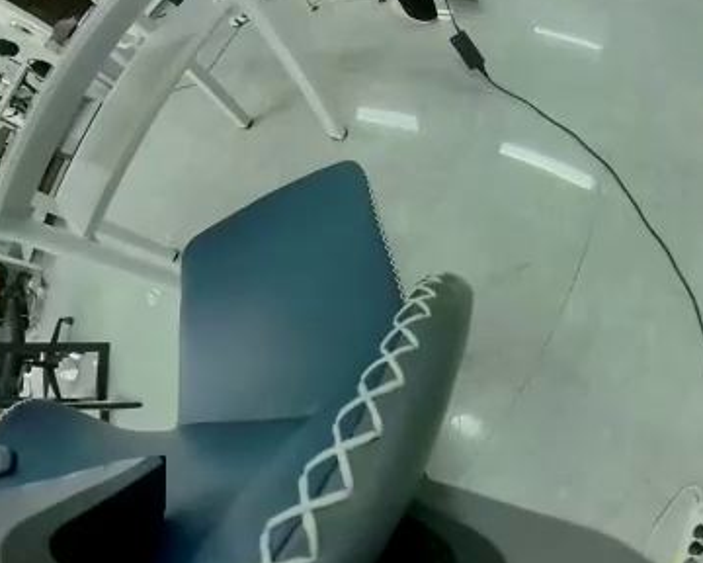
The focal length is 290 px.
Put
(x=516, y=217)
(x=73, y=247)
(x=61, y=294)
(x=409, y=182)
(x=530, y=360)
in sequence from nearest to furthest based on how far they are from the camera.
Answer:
(x=73, y=247), (x=530, y=360), (x=516, y=217), (x=409, y=182), (x=61, y=294)

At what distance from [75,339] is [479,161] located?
234.7 centimetres

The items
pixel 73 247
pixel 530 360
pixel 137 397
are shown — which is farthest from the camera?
pixel 137 397

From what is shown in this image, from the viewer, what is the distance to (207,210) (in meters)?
1.172

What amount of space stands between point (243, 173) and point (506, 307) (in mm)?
1050

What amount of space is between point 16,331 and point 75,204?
135.9 centimetres

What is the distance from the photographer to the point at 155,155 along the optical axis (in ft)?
4.875

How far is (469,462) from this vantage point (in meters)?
0.660

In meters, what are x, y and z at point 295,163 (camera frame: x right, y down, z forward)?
(-0.188, -0.443, 1.074)

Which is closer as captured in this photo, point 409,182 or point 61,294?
point 409,182

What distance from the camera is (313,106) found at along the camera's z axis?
2.922 ft

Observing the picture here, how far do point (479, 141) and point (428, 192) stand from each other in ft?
0.740

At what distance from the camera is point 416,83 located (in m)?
1.002

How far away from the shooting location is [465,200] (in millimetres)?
847

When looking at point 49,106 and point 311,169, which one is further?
point 311,169

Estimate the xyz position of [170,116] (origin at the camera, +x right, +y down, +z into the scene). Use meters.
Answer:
(-1.056, -1.106, 1.552)

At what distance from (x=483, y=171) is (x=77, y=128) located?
3.546 m

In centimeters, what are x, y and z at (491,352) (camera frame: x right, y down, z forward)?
(34.7, 16.3, 72.4)

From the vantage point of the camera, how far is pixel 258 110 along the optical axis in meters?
1.240

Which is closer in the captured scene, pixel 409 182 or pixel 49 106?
pixel 49 106

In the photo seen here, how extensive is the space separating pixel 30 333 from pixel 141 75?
2847mm

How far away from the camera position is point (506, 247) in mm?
781

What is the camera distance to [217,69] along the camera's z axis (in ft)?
4.895
